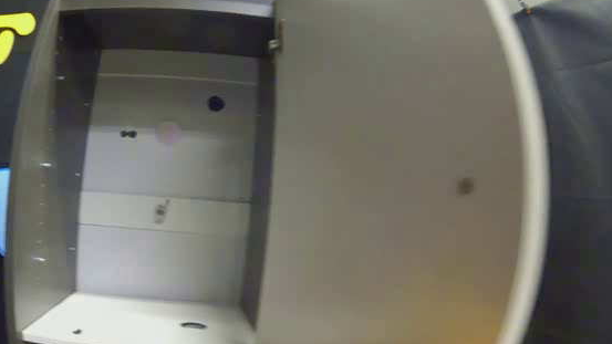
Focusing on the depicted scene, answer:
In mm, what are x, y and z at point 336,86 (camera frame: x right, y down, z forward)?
(34, -94, 341)

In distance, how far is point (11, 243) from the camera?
33.3cm

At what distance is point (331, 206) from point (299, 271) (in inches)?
3.88

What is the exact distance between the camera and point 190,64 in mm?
764

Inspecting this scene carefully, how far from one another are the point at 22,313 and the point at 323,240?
0.426 meters

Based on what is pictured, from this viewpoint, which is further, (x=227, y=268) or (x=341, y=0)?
(x=227, y=268)

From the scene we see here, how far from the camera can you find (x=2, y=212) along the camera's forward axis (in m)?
0.662

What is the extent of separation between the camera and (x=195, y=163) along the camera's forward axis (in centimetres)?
72.8

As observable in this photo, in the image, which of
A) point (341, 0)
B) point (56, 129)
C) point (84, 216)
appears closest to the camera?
point (341, 0)

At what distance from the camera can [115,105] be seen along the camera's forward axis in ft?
2.245

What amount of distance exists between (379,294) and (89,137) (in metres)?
0.681

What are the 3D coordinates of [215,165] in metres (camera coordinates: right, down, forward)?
(-0.193, -0.017, 0.743)

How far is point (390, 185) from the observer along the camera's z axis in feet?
0.833

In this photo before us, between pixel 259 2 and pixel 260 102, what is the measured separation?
29.2 cm

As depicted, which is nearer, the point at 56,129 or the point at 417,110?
the point at 417,110

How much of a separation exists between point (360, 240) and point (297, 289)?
0.429 feet

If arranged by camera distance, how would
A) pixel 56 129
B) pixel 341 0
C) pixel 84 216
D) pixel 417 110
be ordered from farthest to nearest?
pixel 84 216, pixel 56 129, pixel 341 0, pixel 417 110

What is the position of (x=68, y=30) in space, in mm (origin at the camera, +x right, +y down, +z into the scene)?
(-378, -299, 469)

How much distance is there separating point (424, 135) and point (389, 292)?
0.120m

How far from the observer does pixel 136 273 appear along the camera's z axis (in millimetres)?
645

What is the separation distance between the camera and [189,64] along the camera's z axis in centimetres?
76.3

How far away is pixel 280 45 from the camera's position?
0.500m

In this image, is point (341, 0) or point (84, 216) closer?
point (341, 0)
